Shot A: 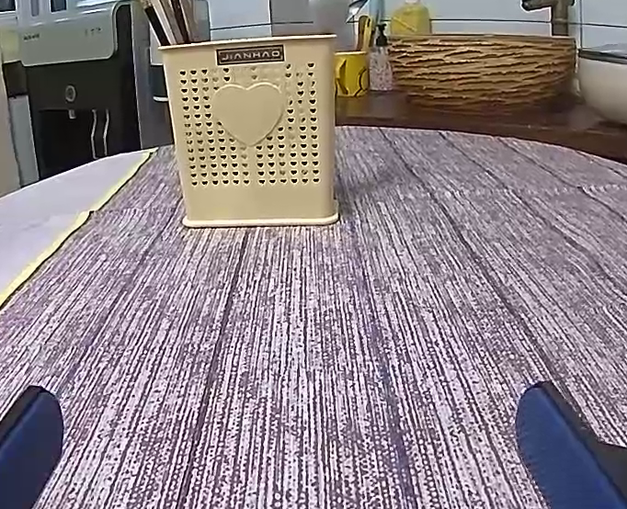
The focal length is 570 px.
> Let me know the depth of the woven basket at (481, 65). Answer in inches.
35.3 inches.
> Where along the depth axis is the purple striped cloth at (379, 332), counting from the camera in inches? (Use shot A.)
12.0 inches.
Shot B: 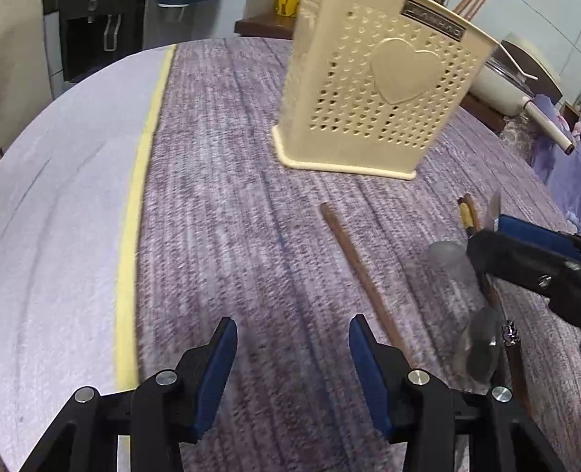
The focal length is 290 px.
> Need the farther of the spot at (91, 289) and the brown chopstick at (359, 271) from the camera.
The brown chopstick at (359, 271).
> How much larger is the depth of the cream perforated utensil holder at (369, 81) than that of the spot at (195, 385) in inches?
3.9 inches.
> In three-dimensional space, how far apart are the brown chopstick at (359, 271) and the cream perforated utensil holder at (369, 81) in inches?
4.9 inches.
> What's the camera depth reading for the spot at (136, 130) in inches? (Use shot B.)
8.5 inches.
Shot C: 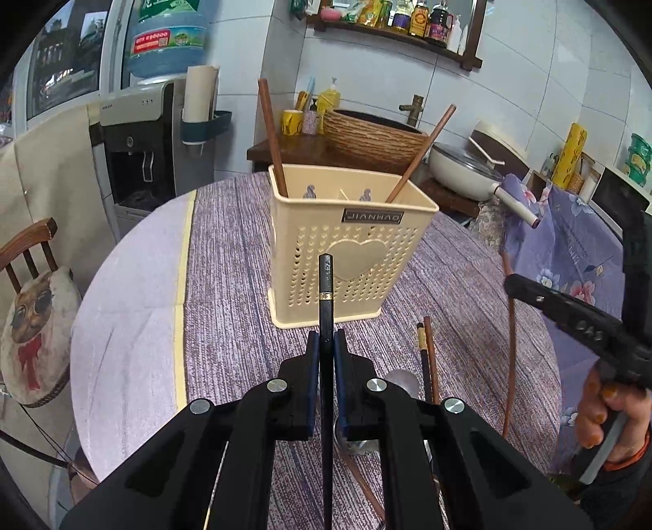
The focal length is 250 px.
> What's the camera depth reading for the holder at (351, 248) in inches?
8.0 inches.
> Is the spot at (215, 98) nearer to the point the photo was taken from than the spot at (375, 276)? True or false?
False.
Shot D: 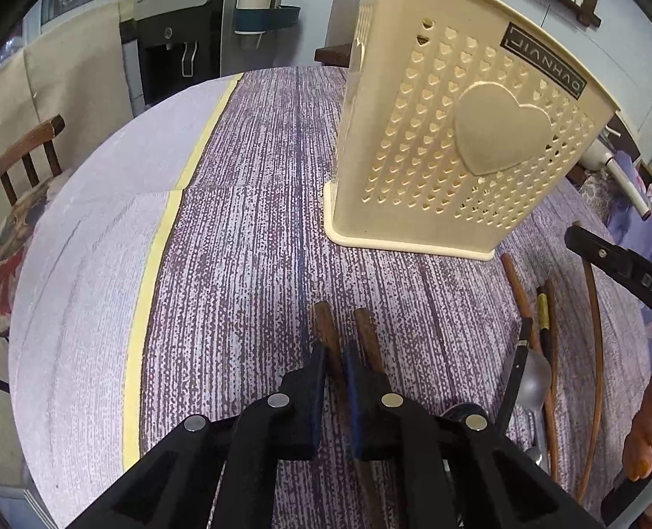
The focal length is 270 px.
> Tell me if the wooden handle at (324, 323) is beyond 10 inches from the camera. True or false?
False.
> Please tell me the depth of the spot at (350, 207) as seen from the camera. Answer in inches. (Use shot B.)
8.2 inches.
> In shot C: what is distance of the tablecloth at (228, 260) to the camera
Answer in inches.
12.7 inches.
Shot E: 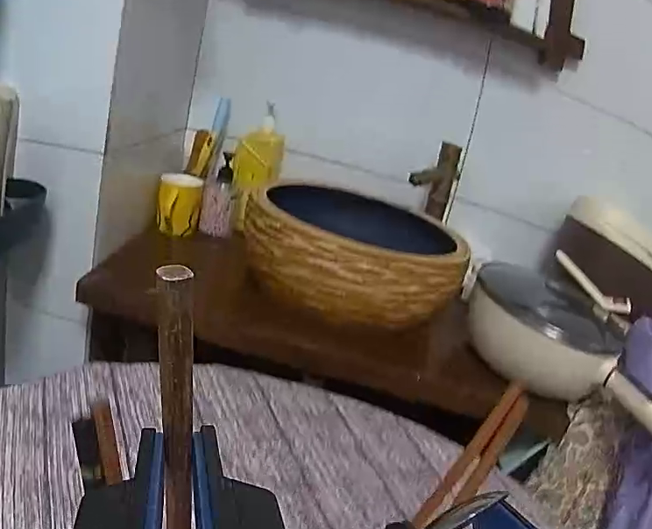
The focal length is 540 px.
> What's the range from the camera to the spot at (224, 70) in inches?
41.9 inches.
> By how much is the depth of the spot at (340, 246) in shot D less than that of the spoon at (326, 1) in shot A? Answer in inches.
9.3 inches.
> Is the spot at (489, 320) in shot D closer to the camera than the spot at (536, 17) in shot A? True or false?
True.
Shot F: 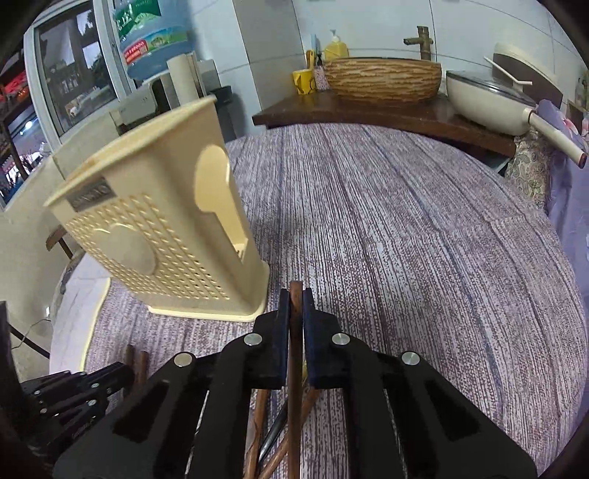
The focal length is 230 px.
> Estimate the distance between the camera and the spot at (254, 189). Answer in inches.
12.1 inches.
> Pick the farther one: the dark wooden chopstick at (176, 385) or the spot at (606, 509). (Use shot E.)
The spot at (606, 509).
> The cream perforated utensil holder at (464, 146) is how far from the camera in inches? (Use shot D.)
4.1 inches.
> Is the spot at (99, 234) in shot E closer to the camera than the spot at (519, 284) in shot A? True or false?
False.
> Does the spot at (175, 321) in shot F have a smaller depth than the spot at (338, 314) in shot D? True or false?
False.
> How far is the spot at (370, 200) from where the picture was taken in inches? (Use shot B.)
8.6 inches.
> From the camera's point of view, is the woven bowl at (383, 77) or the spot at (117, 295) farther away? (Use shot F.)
The woven bowl at (383, 77).
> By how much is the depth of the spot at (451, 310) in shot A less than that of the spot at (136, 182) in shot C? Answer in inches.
11.2 inches.
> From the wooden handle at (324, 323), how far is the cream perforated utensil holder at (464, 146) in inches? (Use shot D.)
4.3 inches.
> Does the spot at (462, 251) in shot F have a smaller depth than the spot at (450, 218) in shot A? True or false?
True.
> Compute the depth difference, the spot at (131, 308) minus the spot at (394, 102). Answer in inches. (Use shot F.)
-11.2 inches.
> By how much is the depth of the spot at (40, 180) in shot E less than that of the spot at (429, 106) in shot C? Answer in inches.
4.7 inches.
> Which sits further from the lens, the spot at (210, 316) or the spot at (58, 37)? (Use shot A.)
The spot at (58, 37).
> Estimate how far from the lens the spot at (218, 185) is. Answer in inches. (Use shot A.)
18.3 inches.
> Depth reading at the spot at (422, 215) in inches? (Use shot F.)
8.7 inches.
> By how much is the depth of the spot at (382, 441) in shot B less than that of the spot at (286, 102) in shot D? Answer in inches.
6.4 inches.
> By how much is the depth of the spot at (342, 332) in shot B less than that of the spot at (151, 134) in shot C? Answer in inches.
13.1 inches.
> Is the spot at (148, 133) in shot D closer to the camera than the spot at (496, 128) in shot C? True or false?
True.
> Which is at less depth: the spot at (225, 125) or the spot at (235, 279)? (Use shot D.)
The spot at (235, 279).
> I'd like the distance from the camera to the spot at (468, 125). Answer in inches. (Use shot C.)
34.6 inches.
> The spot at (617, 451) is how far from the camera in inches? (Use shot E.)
29.2 inches.
